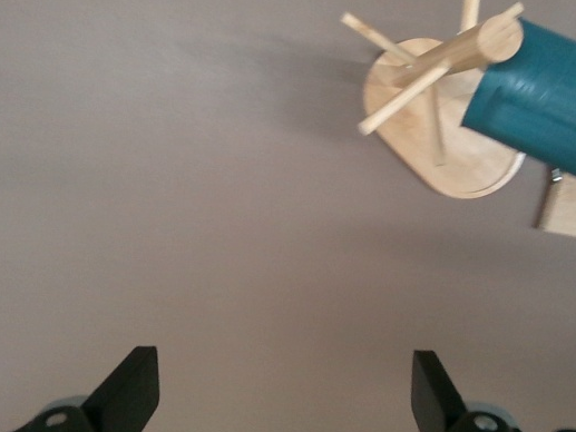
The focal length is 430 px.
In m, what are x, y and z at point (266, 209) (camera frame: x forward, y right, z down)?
(0.561, -0.027, -0.008)

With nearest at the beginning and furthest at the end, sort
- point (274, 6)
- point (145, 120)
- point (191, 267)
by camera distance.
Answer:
point (274, 6) → point (145, 120) → point (191, 267)

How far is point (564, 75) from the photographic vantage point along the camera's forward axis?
0.812 ft

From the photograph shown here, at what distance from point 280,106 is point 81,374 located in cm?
47.4

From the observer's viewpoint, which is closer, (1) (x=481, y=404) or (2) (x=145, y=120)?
(2) (x=145, y=120)

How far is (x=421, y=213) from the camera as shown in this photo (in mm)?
549

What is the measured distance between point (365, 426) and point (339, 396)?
0.064 meters

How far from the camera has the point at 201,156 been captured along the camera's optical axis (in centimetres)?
55.0

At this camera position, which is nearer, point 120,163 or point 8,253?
point 120,163

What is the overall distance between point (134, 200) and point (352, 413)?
427mm

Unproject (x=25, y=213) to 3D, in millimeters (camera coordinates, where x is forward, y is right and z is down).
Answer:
(583, -344, -4)

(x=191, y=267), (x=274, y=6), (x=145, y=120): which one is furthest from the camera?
(x=191, y=267)

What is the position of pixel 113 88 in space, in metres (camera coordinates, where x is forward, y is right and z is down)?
(0.538, -0.213, -0.156)

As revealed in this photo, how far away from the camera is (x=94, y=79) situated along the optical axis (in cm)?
53.7

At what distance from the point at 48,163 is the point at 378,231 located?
432mm

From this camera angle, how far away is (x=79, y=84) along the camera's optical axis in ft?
1.768

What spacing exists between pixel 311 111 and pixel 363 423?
450 mm

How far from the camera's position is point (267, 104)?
530 mm

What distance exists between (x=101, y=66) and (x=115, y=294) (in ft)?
0.976

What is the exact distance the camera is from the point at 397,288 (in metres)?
0.574

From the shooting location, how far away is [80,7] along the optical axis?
1.699ft

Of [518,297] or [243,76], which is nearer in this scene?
[243,76]

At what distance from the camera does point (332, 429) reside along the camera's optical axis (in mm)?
631
